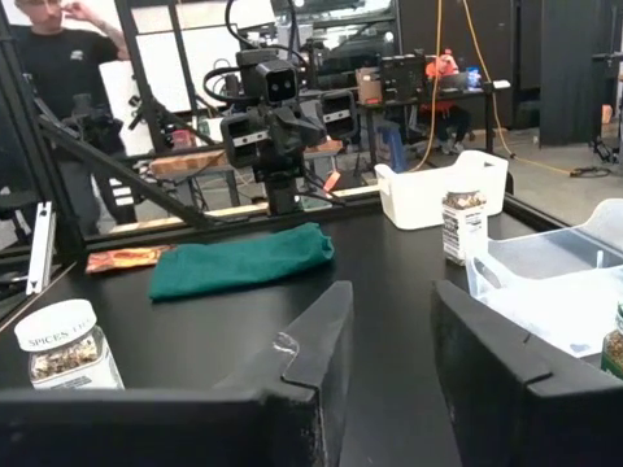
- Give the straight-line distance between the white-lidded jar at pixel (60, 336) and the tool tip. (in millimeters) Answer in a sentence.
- The Euclidean distance from the gripper fingertips to the white-lidded jar at pixel (60, 336) is 274 millimetres.
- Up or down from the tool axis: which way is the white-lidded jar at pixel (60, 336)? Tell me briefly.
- It's down.
